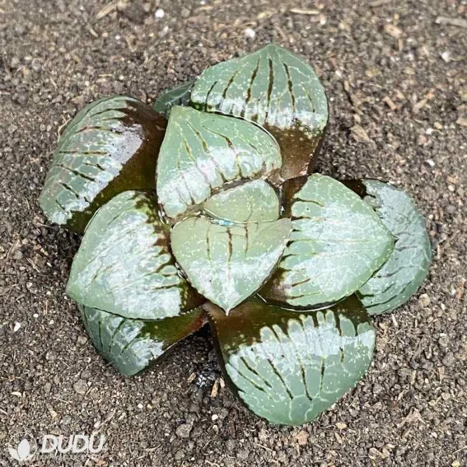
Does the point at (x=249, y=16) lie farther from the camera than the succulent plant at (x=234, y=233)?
Yes

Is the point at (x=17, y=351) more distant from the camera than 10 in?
No

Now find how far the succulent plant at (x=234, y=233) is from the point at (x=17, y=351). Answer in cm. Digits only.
5.2

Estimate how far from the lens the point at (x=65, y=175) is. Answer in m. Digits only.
0.170

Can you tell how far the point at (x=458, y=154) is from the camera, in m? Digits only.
0.205

